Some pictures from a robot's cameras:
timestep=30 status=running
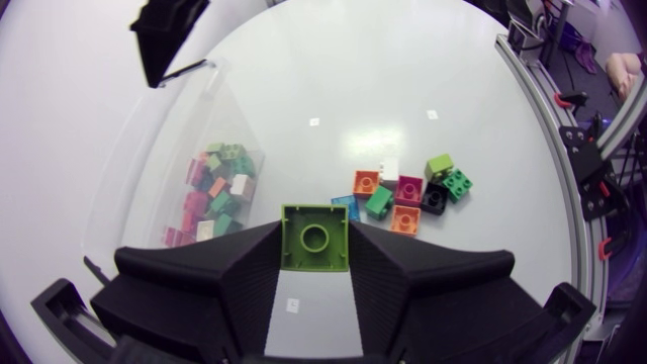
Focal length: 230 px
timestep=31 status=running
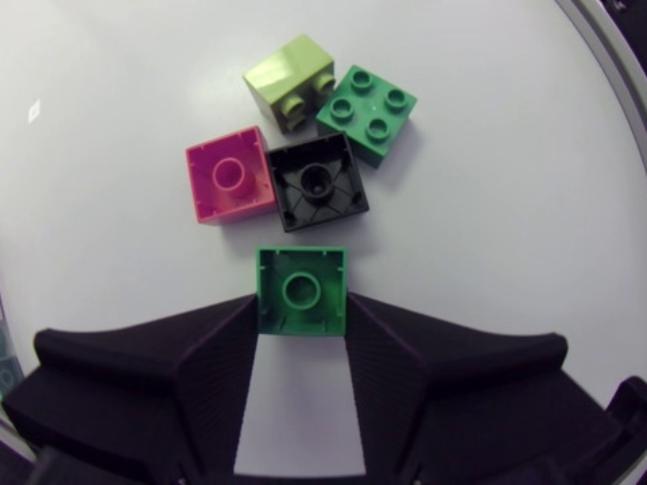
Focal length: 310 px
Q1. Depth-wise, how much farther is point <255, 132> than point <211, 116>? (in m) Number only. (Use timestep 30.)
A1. 0.176

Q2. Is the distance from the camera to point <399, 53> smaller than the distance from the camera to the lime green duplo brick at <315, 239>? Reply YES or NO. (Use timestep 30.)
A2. NO

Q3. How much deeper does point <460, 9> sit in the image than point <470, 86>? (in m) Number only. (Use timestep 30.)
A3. 0.137

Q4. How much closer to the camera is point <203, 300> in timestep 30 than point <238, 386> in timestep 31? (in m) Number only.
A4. 0.044

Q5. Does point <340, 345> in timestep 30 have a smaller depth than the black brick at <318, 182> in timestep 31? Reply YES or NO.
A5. NO

